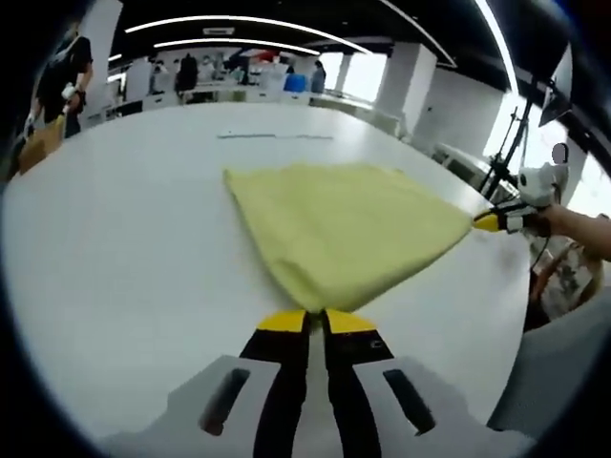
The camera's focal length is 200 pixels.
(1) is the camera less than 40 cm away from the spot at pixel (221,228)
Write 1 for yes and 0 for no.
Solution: 1
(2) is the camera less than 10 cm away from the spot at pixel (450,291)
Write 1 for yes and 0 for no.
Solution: 0
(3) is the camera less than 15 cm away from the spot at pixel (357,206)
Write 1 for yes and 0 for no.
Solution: 0
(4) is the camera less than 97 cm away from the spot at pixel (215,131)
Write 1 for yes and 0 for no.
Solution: 1
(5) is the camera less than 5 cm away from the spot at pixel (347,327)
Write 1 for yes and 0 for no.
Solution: 0
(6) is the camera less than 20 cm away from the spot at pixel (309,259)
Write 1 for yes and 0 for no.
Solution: 1
